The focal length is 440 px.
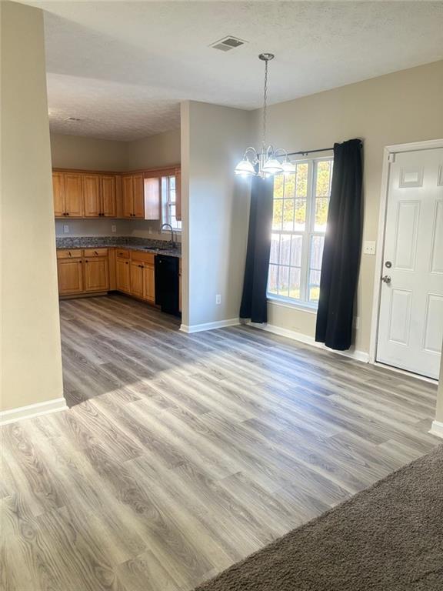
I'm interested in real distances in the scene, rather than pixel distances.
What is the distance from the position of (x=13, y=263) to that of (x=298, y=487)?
237 centimetres

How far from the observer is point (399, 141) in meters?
4.12

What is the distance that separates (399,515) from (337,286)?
107 inches

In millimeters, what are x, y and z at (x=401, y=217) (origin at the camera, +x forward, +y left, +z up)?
(4188, -1712, 744)

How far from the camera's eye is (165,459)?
9.12ft

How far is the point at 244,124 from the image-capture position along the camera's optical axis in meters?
5.73

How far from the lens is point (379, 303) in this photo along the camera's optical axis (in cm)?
445

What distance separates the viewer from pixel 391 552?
205 centimetres

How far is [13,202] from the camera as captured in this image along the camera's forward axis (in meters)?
3.00

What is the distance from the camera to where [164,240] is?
25.0 feet

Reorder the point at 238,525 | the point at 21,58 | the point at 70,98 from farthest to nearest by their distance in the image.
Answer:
the point at 70,98, the point at 21,58, the point at 238,525

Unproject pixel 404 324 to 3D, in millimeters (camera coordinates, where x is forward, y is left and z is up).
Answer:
(4254, -1777, -279)

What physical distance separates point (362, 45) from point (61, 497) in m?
3.77

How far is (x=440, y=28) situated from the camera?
10.2 ft

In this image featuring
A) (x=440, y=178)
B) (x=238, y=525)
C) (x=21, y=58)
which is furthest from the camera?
(x=440, y=178)

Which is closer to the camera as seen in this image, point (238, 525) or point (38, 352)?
point (238, 525)

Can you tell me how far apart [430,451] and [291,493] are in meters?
1.09

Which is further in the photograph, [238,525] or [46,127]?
[46,127]

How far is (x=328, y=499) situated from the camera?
7.93 feet

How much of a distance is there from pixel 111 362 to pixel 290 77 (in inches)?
132

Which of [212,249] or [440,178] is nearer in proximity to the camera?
[440,178]

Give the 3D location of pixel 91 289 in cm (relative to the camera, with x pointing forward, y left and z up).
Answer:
(784, 231, 10)

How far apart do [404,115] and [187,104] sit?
97.0 inches
